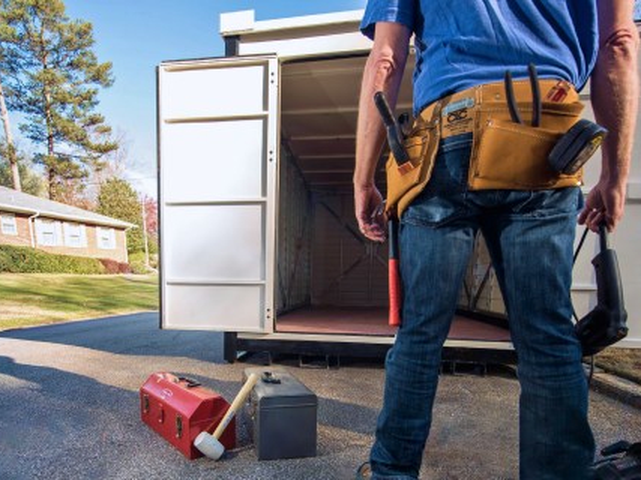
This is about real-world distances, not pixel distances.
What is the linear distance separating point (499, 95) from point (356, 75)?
3.45m

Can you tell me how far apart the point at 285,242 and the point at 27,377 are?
3.54 meters

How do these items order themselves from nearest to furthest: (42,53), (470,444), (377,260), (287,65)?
1. (470,444)
2. (287,65)
3. (377,260)
4. (42,53)

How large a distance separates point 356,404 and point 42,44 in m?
15.2

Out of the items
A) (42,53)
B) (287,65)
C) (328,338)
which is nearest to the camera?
(328,338)

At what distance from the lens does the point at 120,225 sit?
1501 cm

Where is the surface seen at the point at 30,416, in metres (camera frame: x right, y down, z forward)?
(-1.63, 1.00, 1.72)

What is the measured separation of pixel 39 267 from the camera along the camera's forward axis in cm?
876

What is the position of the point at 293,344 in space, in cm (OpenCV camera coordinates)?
(-25, 91, 297)

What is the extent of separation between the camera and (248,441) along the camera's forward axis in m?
1.63

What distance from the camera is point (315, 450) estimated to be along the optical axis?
157 centimetres

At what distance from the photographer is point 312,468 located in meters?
1.44

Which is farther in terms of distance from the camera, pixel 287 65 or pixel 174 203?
pixel 287 65

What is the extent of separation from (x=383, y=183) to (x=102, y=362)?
630cm

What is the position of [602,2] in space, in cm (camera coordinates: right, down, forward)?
(69, -59, 96)

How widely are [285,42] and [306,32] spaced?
193 mm

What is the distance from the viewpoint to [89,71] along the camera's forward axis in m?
12.4

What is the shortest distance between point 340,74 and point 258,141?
59.7 inches

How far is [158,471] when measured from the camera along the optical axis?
1.31 metres

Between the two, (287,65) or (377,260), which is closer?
(287,65)

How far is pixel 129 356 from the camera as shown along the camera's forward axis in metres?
3.17

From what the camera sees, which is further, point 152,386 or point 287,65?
point 287,65

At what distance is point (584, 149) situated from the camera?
78 centimetres
